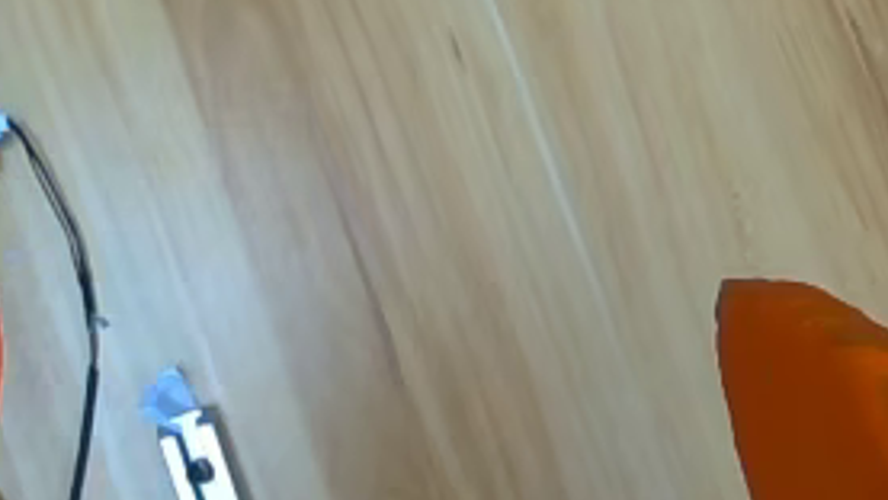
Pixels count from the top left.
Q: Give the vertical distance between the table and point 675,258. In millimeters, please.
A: 0 millimetres
